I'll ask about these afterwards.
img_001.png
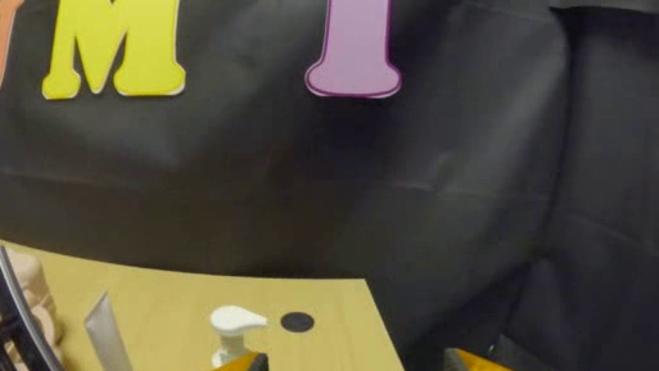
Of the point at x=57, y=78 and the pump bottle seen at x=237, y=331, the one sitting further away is the point at x=57, y=78.
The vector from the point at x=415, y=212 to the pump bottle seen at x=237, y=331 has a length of 524 millimetres.
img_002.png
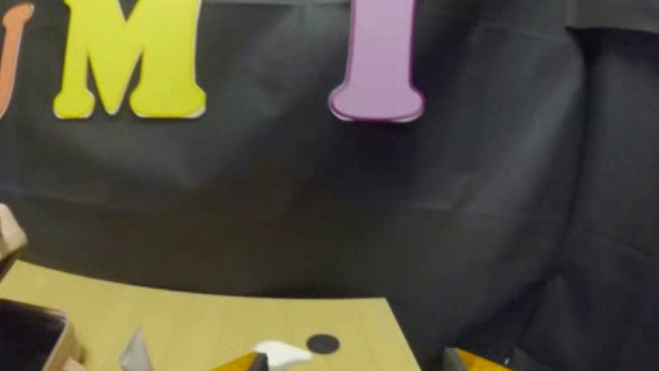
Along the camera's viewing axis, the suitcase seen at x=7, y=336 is 488 millimetres out.
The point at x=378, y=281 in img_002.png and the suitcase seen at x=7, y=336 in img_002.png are 710 millimetres apart.
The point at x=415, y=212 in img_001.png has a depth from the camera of 806 millimetres.
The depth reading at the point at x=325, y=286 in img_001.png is 795 millimetres.
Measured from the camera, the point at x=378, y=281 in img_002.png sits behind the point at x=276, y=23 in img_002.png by 146 millimetres.
